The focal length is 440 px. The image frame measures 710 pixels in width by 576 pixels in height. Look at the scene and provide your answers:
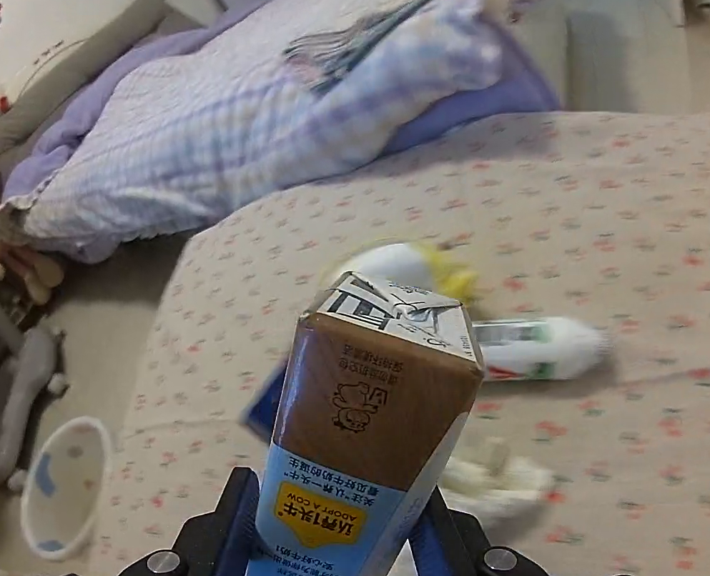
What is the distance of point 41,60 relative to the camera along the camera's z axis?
4.975 feet

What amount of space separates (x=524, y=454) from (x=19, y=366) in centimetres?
146.4

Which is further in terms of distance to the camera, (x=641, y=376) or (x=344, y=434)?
(x=641, y=376)

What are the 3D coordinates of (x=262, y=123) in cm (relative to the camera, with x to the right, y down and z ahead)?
(-12.2, -22.7, 56.5)

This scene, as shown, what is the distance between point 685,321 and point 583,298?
80 mm

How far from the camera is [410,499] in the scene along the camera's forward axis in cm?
8.1

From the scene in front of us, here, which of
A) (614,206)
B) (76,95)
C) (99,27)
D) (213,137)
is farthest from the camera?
(99,27)

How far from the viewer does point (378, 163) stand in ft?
1.636

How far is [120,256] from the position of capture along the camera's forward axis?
58.39 inches

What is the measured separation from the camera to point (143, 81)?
1273mm

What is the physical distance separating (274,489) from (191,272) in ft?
1.632

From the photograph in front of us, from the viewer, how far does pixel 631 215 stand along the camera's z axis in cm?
32.1

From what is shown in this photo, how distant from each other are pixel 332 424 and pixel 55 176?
4.726ft

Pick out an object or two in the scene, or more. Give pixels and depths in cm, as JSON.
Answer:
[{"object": "lilac-and-white checked quilt", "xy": [257, 128], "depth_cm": 57.5}, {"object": "crumpled white tissue", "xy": [493, 479], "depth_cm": 22.3}]

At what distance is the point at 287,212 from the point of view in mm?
512

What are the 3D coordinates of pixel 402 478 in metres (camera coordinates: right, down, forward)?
(0.009, 0.036, 0.079)

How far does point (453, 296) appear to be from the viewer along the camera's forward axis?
28.3 cm

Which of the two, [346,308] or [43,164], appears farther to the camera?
[43,164]
